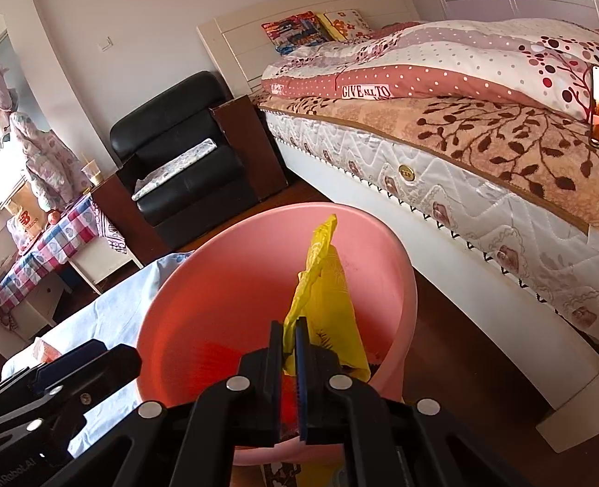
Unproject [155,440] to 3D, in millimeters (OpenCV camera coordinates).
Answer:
(-35, 48, 50)

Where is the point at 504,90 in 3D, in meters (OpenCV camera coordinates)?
(0.307, -0.230, 0.295)

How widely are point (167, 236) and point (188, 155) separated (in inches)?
17.06

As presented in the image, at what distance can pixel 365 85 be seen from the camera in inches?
21.44

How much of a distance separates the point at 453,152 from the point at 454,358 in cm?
43.0

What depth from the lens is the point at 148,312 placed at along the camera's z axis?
22.6cm

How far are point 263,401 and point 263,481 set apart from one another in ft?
1.092

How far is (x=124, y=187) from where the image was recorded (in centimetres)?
115.8

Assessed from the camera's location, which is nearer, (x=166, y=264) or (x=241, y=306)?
(x=241, y=306)

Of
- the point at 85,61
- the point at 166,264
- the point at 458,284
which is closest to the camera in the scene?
the point at 166,264

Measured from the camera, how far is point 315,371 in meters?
0.085

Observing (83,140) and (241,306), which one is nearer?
(241,306)

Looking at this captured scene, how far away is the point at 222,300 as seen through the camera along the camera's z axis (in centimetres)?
28.7

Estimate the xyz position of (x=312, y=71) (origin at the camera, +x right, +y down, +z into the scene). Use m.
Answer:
(0.052, -0.614, 0.887)

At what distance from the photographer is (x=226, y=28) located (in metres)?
1.427

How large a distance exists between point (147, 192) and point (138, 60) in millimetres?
1084

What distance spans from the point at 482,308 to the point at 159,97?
6.475 ft

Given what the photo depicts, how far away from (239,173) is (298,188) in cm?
30.5

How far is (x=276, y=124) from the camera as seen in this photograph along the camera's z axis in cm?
118.8

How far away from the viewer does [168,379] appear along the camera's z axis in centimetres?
19.8

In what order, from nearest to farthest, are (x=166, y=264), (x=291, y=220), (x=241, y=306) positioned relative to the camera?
(x=291, y=220), (x=241, y=306), (x=166, y=264)

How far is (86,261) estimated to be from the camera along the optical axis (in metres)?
1.303

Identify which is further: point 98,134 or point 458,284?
point 98,134
